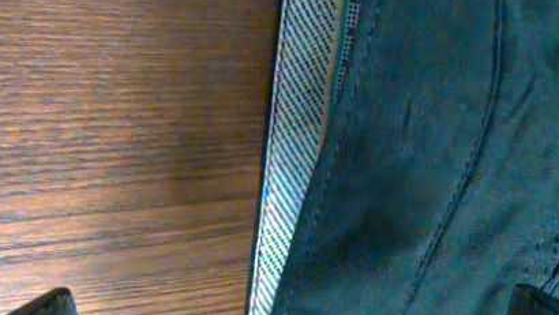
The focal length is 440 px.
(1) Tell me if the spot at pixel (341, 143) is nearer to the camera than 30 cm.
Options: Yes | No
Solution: Yes
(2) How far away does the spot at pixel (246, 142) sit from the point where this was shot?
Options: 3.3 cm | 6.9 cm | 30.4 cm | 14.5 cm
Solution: 14.5 cm
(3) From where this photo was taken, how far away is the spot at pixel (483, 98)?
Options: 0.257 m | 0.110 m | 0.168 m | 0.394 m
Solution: 0.168 m
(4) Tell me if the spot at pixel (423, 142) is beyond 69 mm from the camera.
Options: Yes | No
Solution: Yes
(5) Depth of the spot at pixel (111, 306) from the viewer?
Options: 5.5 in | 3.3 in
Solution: 5.5 in
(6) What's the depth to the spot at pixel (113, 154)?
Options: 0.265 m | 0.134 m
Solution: 0.134 m
